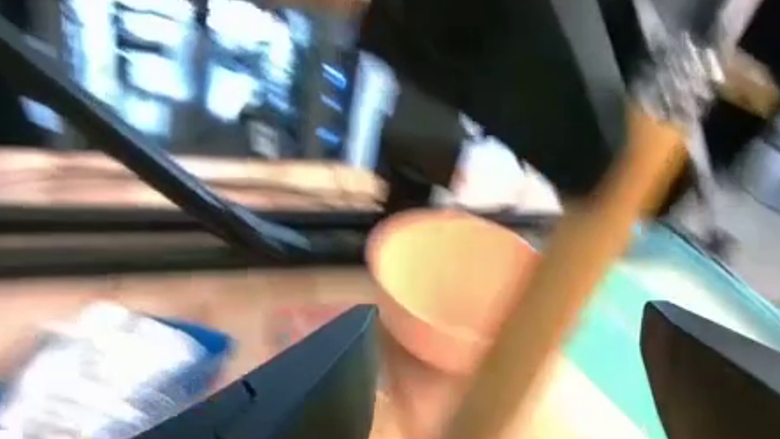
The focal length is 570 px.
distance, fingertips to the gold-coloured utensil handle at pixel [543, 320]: 1.8 centimeters
